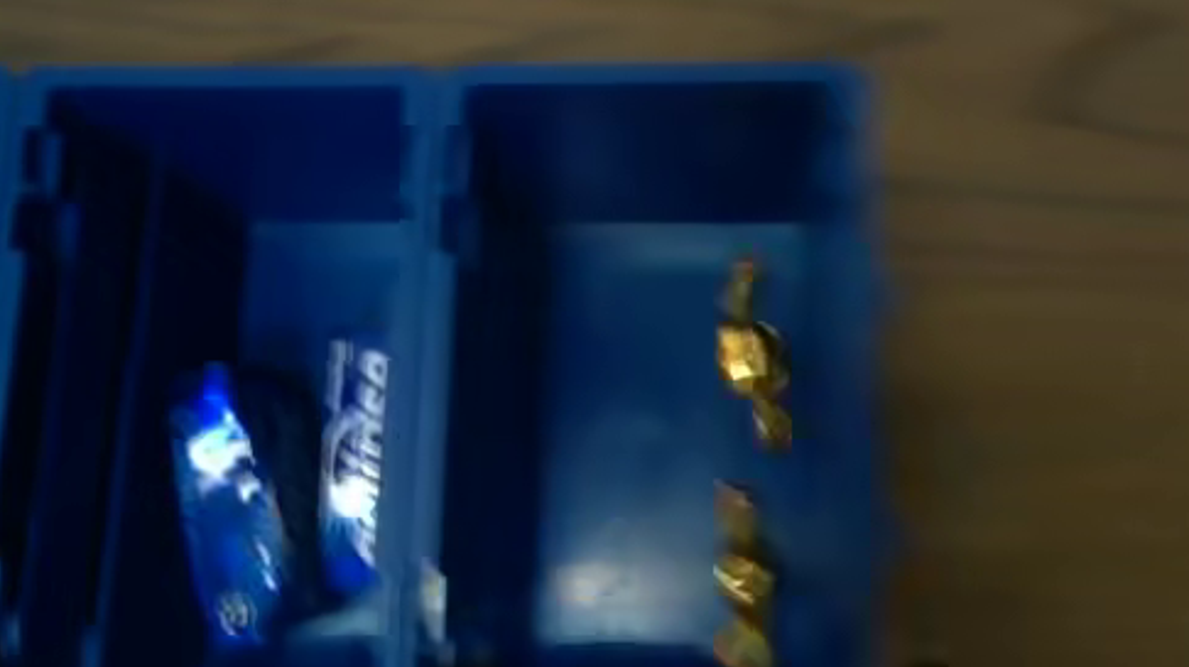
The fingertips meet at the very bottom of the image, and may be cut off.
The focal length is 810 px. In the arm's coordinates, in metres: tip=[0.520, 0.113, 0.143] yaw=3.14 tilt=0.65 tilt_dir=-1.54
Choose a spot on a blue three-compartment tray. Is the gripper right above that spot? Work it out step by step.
Blue three-compartment tray: pixel (192, 217)
Spot straight below the gripper: (725, 590)
Error right in the picture ≈ -0.160 m
Error up in the picture ≈ 0.106 m
Picture right, in the arm's axes = (cos(yaw), sin(yaw)) = (cos(3.14), sin(3.14)) = (-1.000, 0.002)
Picture up, in the arm's axes = (-sin(yaw), cos(yaw)) = (-0.002, -1.000)
Move = error right × picture right + error up × picture up = -0.160 × (-1.000, 0.002) + 0.106 × (-0.002, -1.000) = (0.160, -0.106) m
Goal = tip + move = (0.520, 0.113) + (0.160, -0.106) = (0.680, 0.007) m
Distance to move = √(0.160² + (-0.106)²) = 0.192 m
Lined up (within 0.02 m)? 0.192 ≥ 0.02, so no
